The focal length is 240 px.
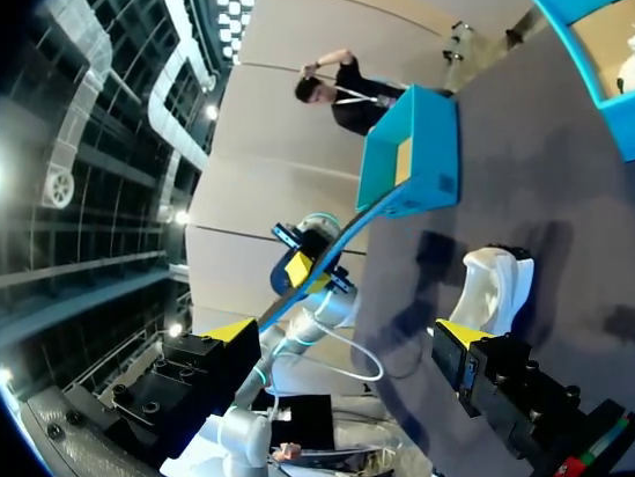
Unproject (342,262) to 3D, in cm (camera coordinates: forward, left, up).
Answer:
(186.9, -19.5, -18.3)

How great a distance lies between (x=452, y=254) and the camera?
0.498 m

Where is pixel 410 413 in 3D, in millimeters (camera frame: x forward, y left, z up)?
(504, -235, -483)

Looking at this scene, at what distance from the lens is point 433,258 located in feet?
1.882

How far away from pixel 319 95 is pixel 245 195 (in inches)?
36.02

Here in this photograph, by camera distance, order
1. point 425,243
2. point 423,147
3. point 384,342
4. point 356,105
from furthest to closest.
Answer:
point 356,105, point 384,342, point 425,243, point 423,147

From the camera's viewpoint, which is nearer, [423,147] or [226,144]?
[423,147]

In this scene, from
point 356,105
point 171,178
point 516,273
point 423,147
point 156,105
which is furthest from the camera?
point 171,178

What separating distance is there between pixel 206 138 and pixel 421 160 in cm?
632.9

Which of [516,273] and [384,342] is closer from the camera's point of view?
[516,273]

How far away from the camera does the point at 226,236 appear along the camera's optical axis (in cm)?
171.2

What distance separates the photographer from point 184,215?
5.633 m

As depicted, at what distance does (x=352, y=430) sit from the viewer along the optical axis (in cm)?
101.4

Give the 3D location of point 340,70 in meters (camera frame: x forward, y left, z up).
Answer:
(1.423, -0.128, 1.190)

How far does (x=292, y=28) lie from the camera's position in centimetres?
149.4

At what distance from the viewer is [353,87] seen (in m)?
1.473

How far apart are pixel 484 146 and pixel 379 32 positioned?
195.7 cm

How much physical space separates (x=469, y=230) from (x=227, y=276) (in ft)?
5.788

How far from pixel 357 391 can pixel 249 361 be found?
7.960 ft

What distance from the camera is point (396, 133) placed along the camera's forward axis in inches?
30.22

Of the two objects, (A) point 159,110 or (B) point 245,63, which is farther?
(A) point 159,110

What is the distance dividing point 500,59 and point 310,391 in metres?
2.447

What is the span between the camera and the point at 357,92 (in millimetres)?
1481
